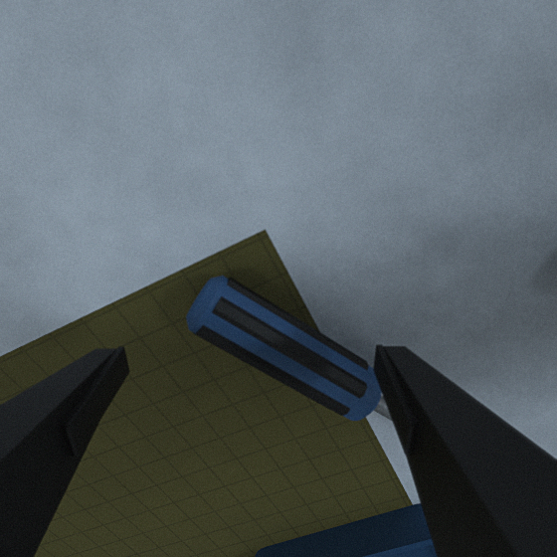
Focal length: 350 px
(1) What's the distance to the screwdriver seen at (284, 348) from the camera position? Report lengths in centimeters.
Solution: ~11.9 centimeters
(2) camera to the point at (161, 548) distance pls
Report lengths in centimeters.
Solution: ~21.1 centimeters
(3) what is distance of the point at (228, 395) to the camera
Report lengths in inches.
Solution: ~6.2 inches
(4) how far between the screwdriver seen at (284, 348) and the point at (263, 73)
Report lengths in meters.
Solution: ~0.085 meters
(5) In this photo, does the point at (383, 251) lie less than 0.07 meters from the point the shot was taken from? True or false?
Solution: false
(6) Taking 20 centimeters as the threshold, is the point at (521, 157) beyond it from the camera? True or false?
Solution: false
